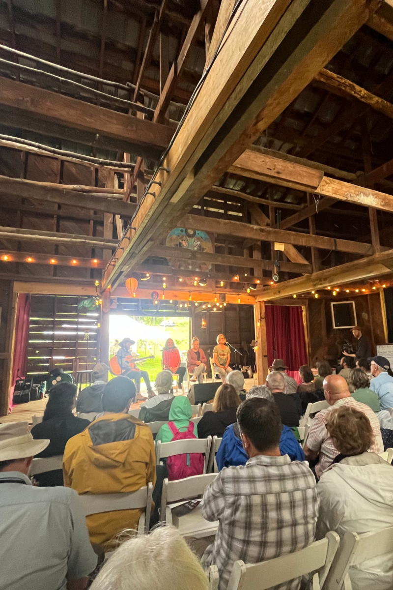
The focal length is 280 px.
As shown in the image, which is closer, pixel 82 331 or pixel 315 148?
pixel 315 148

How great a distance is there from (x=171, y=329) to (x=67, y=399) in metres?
8.42

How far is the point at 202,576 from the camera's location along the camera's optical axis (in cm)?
53

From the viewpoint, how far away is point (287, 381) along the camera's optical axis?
4316 millimetres

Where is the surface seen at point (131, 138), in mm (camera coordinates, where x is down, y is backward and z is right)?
(-1217, -2193, -503)

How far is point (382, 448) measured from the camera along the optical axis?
237cm

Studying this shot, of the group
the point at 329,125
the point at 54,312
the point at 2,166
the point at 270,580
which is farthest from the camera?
the point at 54,312

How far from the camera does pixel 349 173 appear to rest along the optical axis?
3.97m

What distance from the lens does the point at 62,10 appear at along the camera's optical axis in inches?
178

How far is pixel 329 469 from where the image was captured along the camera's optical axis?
1.48 meters

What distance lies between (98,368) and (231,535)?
14.9 ft

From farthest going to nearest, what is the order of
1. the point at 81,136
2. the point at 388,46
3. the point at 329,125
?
the point at 329,125, the point at 388,46, the point at 81,136

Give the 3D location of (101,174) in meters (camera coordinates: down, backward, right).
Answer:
(-3.39, -7.95, -2.67)

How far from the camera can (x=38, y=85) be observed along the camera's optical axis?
4.10 m

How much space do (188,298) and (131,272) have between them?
333 centimetres

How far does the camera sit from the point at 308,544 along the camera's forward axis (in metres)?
1.19

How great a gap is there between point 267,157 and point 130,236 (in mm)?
2159

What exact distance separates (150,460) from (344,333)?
11.9 meters

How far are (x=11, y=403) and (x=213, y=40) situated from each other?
28.0 feet

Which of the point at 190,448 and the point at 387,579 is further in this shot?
the point at 190,448

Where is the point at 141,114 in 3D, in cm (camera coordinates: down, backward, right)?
(-225, -351, -69)

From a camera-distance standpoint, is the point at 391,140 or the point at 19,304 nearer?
the point at 391,140

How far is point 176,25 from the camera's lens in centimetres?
376
